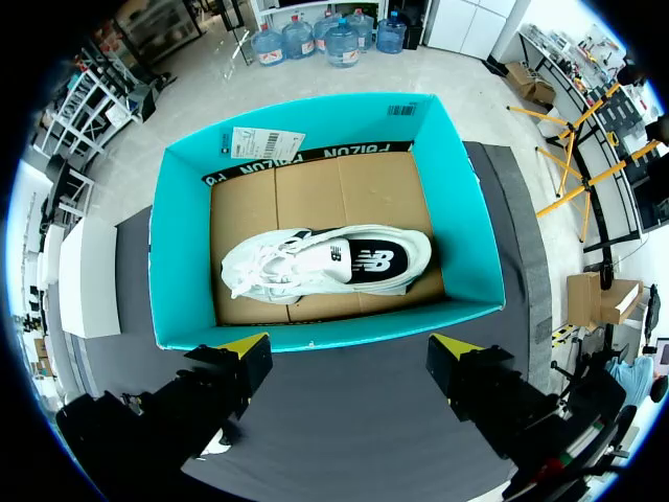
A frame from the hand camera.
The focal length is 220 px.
Toward the sneaker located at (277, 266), the white paper tag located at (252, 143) must move in the image in this vertical direction: down.
In image terms, the vertical direction the teal shoebox must move to reach the sneaker is down.
